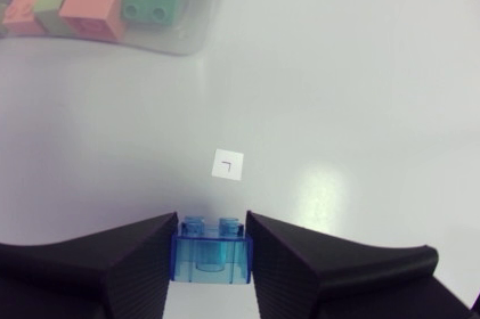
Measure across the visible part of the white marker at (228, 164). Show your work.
Physical span ~ 1.6 cm
Edge pixels: (214, 162), (242, 167)
Span in pixels = sqrt((242 - 214)**2 + (167 - 162)**2) = 28 px
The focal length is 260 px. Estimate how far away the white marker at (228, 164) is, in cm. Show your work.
Depth = focal length * physical span / span in pixels = 260 * 1.6 / 28 = 14.9 cm
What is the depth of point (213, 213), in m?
0.137
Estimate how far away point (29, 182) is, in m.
0.128
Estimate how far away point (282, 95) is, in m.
0.148
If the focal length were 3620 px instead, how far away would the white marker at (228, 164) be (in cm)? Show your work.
Depth = focal length * physical span / span in pixels = 3620 * 1.6 / 28 = 206.9 cm
